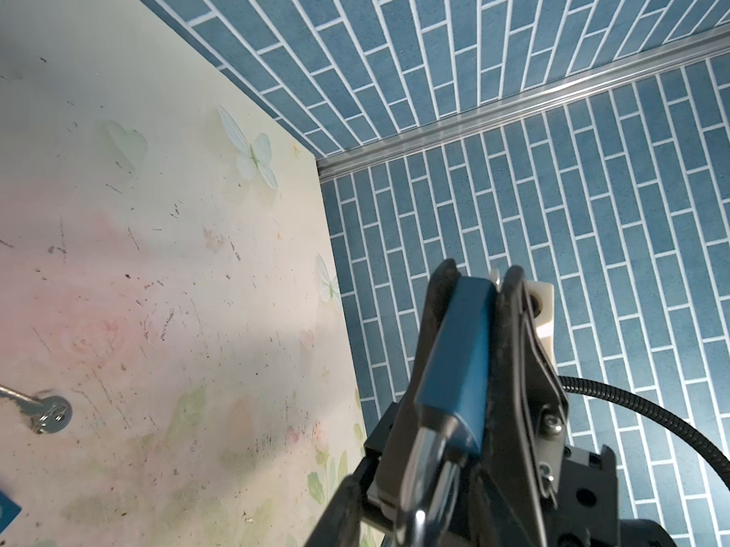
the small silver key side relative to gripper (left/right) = Left
